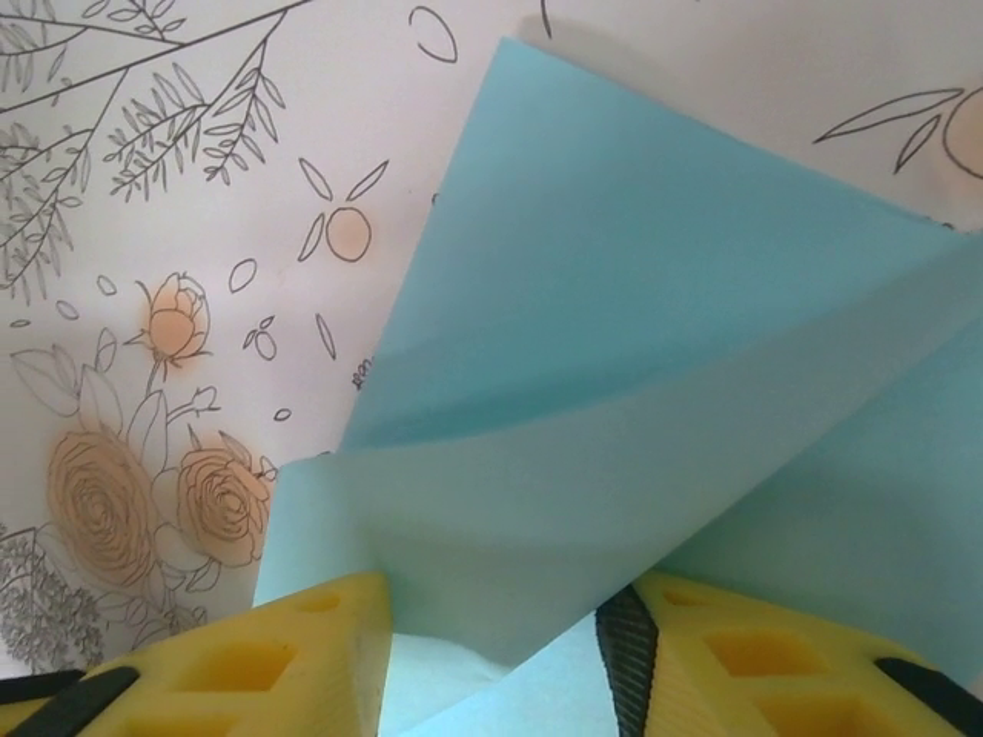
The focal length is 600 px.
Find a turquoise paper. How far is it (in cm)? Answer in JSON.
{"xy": [647, 306], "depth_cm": 8.3}
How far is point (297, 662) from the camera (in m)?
0.064
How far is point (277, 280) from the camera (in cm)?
11.0
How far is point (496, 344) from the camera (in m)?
0.093
